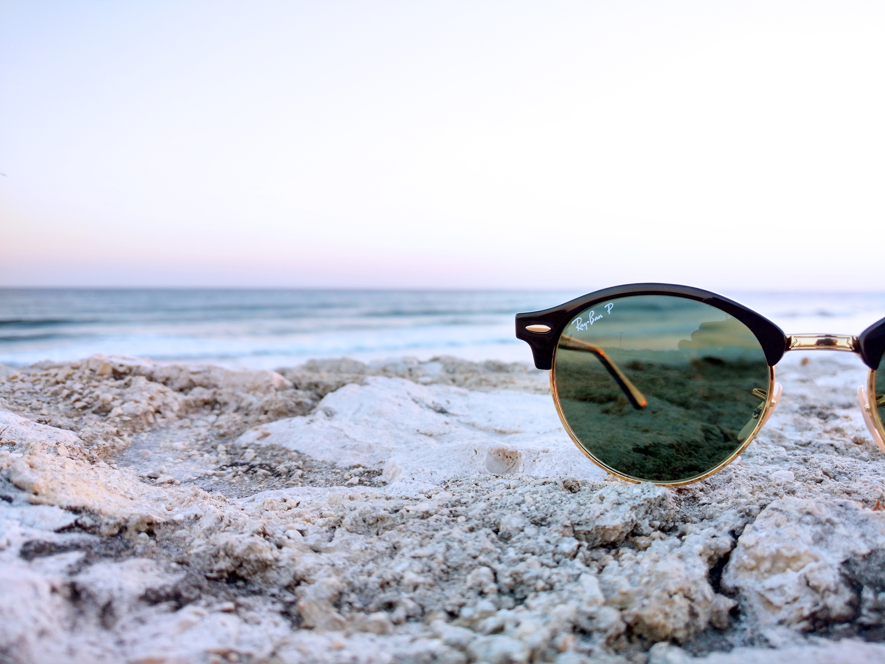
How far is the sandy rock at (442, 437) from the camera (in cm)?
22.8
